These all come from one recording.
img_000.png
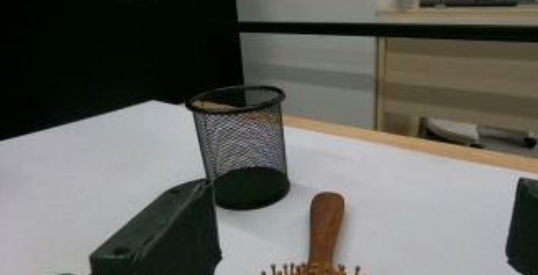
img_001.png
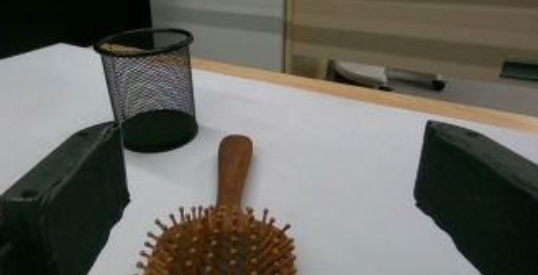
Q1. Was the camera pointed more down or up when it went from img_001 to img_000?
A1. up

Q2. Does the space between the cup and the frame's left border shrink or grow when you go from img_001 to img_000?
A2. grow

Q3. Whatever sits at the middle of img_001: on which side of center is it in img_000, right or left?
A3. right

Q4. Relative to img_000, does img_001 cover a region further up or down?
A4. down

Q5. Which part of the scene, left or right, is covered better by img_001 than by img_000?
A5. right

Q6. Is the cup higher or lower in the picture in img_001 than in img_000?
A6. higher

